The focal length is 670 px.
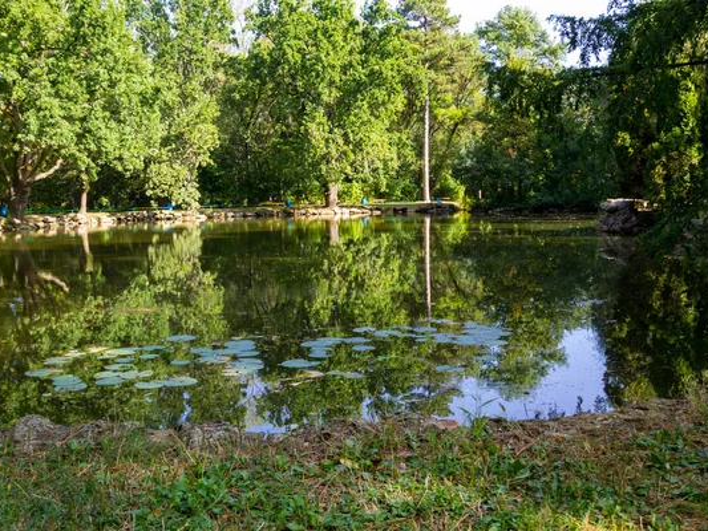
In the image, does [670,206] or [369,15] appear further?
[369,15]

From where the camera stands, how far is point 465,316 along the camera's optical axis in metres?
9.67

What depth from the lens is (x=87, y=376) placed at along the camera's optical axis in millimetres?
6748

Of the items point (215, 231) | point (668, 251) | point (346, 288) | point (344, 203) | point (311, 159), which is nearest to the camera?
point (668, 251)

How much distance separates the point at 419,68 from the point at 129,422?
141ft

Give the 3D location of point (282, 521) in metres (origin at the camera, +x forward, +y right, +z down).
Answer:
(3.18, -0.34, 1.22)

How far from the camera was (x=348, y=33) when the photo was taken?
4165 cm

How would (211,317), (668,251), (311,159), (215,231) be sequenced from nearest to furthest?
(668,251) < (211,317) < (215,231) < (311,159)

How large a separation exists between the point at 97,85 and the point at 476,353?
92.6ft

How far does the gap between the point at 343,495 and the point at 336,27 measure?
40.2m

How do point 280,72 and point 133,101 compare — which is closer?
point 133,101

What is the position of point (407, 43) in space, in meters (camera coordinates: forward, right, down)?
(43.13, 3.43, -14.37)

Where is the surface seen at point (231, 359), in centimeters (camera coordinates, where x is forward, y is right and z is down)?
(735, -135, 103)

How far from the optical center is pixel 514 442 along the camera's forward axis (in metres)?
4.37

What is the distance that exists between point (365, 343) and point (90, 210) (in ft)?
139

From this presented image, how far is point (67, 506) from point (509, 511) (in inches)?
86.9

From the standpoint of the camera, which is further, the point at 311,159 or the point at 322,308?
the point at 311,159

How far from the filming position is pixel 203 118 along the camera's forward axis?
4190cm

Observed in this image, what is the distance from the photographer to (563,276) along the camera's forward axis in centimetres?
1372

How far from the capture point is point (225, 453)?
417cm

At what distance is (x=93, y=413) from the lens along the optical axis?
18.7 ft

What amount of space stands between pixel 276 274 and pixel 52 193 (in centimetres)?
3685

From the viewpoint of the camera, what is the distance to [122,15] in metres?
31.8
